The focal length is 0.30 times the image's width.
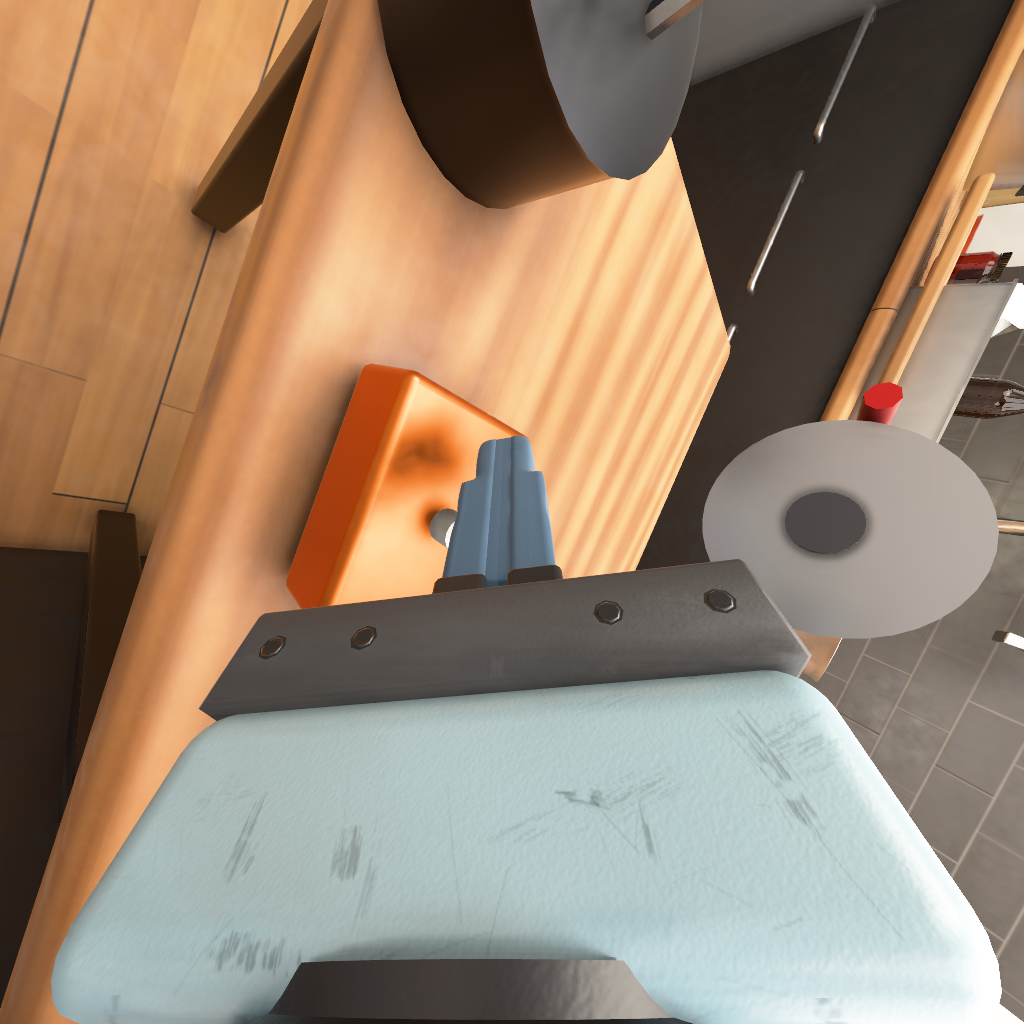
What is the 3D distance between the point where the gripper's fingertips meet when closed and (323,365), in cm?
9.1

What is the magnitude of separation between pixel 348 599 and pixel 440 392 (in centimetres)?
9.0

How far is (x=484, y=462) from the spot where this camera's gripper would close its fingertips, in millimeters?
25

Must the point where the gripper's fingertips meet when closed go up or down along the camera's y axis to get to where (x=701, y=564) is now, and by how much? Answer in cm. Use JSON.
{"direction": "down", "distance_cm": 2.8}

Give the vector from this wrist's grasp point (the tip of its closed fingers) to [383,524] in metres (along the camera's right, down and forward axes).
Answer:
(-0.050, 0.024, -0.007)

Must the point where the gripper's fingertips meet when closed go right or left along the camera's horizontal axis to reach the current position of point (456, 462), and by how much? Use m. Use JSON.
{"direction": "left", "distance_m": 0.024}

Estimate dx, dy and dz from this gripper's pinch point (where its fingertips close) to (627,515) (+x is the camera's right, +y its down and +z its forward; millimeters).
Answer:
(137, 23, 276)

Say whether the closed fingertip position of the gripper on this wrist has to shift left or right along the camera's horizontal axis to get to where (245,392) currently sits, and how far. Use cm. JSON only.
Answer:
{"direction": "left", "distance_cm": 10.5}

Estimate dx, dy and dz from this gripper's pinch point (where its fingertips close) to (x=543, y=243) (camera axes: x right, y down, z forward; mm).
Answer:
(20, -140, 62)

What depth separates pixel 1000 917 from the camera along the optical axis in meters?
0.984

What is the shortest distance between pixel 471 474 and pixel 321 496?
6.6cm

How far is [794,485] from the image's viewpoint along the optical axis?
229 mm

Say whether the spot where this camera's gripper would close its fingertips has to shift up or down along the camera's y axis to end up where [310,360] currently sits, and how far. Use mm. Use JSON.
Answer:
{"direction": "up", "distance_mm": 45}

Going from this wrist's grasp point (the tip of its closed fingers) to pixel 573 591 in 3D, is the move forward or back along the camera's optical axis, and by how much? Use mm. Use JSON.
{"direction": "back", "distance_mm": 87}

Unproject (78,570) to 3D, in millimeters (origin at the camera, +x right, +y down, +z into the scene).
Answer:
(-736, 99, 617)

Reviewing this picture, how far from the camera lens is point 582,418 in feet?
0.986

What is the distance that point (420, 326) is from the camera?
180 mm

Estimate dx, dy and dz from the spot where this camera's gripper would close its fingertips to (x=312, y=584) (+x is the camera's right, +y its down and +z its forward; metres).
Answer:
(-0.080, 0.048, -0.004)

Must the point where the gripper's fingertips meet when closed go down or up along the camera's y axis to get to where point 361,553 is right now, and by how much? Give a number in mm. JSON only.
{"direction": "down", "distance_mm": 35}

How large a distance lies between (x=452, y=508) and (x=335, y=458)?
0.054 m
